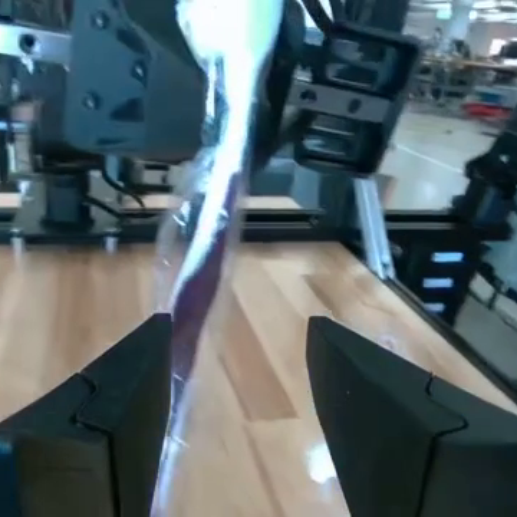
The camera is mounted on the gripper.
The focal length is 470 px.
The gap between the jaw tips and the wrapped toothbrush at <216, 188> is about 0.036 m.
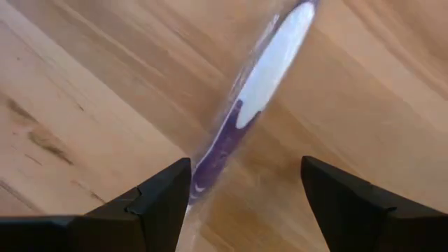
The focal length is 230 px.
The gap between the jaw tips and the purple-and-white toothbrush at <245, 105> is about 0.028 m.
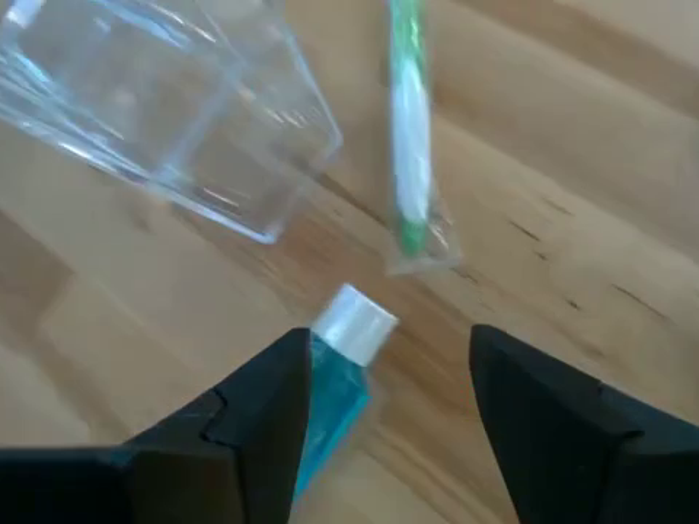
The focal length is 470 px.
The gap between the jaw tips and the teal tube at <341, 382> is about 0.058 m.
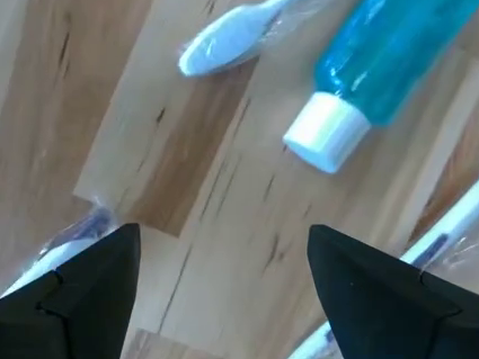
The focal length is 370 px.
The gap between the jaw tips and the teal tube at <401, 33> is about 0.094 m.
